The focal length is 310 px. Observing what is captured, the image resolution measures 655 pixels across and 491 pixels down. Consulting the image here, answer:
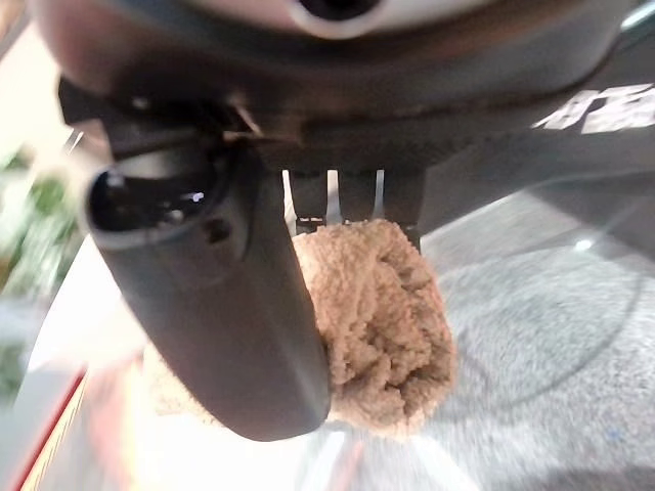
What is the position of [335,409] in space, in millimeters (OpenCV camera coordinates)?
(2, 48, 98)

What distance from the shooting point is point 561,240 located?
1.444 feet

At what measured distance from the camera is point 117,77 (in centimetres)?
4.6

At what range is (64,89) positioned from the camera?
4.7 centimetres

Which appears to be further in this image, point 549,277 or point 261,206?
point 549,277

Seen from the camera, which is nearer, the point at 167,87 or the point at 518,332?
the point at 167,87

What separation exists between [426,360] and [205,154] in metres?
0.090

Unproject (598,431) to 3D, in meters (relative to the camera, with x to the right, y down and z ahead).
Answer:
(0.293, 0.190, 0.334)

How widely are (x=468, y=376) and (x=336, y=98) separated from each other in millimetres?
477

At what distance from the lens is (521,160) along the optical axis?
0.764ft

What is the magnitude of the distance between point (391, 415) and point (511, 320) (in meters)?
0.415

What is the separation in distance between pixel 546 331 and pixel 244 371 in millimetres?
455

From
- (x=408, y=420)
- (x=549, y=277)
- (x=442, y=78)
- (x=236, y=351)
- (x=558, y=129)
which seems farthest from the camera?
(x=549, y=277)

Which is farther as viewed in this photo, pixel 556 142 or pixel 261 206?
pixel 556 142

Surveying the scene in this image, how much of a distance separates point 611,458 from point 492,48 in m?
0.455

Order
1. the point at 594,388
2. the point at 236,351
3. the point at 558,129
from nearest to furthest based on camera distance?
1. the point at 236,351
2. the point at 558,129
3. the point at 594,388

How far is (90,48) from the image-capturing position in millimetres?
42

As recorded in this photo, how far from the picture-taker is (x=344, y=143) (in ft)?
0.198

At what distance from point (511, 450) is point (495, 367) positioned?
0.316ft

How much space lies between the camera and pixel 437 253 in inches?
22.00

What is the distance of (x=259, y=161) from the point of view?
63mm

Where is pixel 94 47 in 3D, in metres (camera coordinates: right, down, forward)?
(-0.032, -0.029, 0.042)

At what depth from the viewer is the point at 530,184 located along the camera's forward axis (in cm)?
25.2
